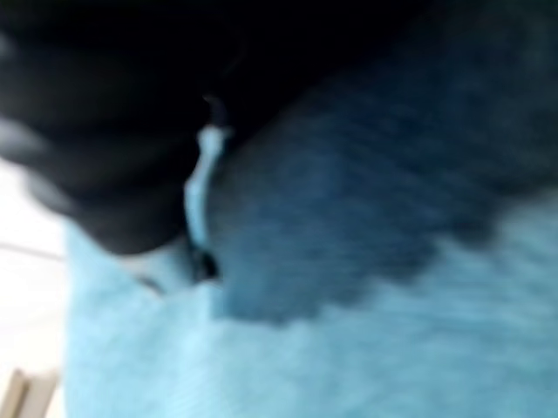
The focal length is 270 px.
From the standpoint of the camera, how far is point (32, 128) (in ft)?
0.15

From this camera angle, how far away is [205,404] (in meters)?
0.09

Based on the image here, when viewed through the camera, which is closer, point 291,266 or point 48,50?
point 48,50

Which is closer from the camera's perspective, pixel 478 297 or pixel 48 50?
pixel 48 50

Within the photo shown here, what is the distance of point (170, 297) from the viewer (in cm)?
10.2

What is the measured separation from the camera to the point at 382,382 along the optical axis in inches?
2.87

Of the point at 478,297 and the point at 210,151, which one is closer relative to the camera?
the point at 478,297

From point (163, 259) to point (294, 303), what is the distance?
0.144 ft

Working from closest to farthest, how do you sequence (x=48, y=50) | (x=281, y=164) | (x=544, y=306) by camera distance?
(x=48, y=50) < (x=544, y=306) < (x=281, y=164)

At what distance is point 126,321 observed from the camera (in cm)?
10.3

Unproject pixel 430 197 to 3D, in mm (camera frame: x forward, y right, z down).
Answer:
(76, 45, -7)

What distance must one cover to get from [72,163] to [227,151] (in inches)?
2.26

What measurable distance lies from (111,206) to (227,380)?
61mm

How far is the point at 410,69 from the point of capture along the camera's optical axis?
79 millimetres

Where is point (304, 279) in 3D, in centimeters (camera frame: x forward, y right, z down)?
(8.7, 1.2, 1.8)

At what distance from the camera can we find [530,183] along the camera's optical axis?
6.7cm

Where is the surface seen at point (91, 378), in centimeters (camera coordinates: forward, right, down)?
(10.2, -6.4, 5.8)

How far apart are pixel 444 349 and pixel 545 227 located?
3.8 centimetres

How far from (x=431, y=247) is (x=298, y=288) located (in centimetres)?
3.9

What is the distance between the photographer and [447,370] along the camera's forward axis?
0.07m

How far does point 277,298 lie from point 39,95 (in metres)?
0.08

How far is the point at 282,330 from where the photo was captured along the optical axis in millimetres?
85

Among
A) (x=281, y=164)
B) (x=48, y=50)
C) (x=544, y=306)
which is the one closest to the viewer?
(x=48, y=50)
